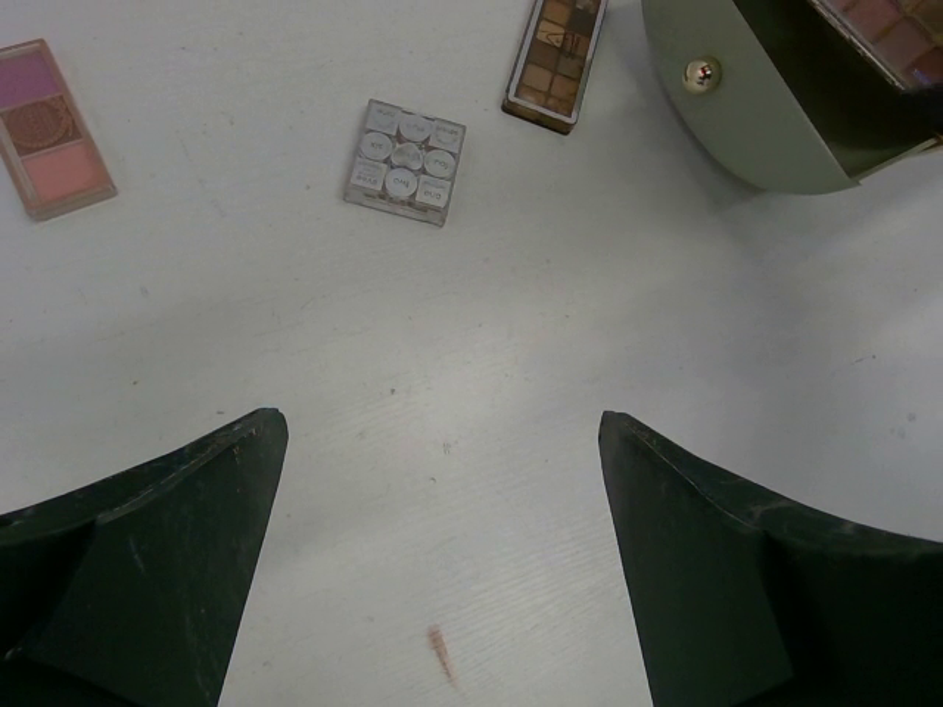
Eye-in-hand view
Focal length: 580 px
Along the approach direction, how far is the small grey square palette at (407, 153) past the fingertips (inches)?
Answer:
9.8 inches
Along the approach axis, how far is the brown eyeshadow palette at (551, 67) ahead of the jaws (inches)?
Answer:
13.3 inches
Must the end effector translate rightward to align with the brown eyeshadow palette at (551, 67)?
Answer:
Yes
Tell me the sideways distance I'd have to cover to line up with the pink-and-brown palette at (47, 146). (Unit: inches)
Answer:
9.1 inches to the left
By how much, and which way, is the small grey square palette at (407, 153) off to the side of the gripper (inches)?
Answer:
1.2 inches to the left
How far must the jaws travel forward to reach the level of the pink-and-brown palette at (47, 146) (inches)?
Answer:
8.5 inches
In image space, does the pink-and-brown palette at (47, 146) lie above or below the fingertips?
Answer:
Above
